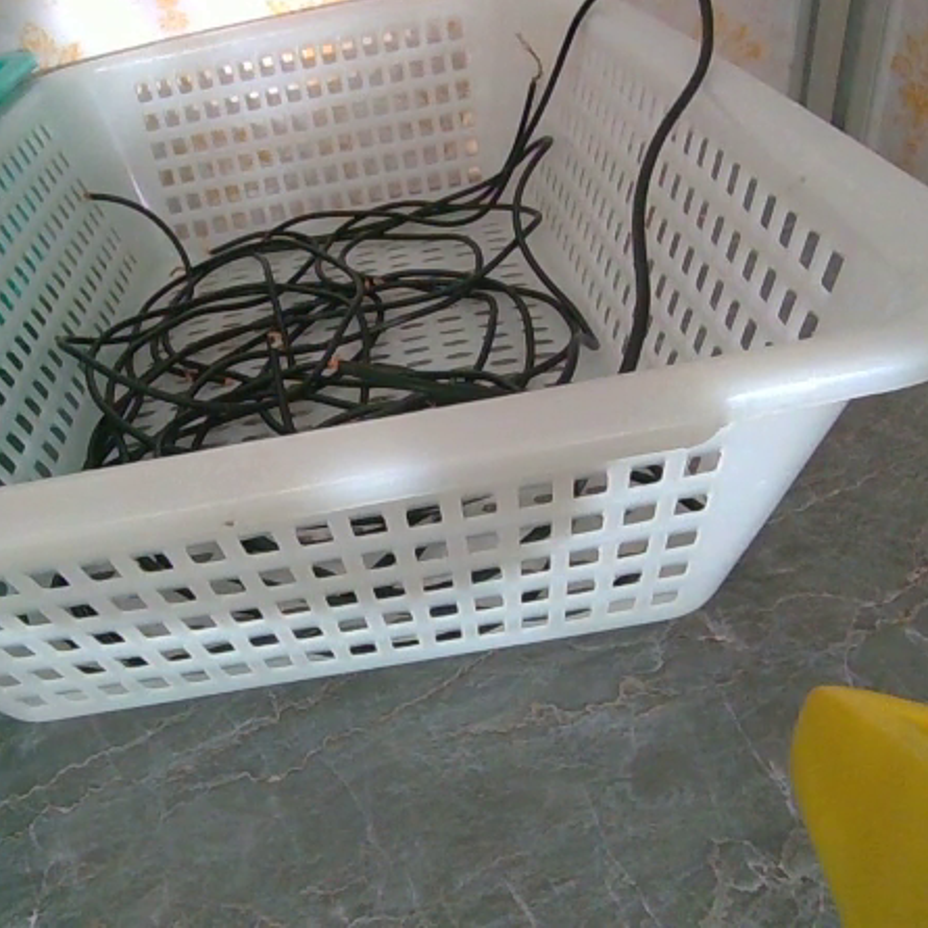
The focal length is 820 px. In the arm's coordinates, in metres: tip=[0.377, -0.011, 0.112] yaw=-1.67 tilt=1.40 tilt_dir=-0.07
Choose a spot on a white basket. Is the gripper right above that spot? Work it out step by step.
White basket: pixel (589, 505)
Going straight down, the gripper lands: below the picture
Offset right in the picture ≈ 0.035 m
Offset up in the picture ≈ 0.063 m
Picture right, in the arm's axes = (cos(yaw), sin(yaw)) = (cos(-1.67), sin(-1.67)) = (-0.099, -0.995)
Picture up, in the arm's axes = (-sin(yaw), cos(yaw)) = (0.995, -0.099)
Move = offset right × picture right + offset up × picture up = 0.035 × (-0.099, -0.995) + 0.063 × (0.995, -0.099) = (0.059, -0.041) m
New position = tip + move = (0.377, -0.011) + (0.059, -0.041) = (0.436, -0.052) m
Distance to move = √(0.059² + (-0.041)²) = 0.072 m
Lined up (within 0.02 m)? 0.072 ≥ 0.02, so no
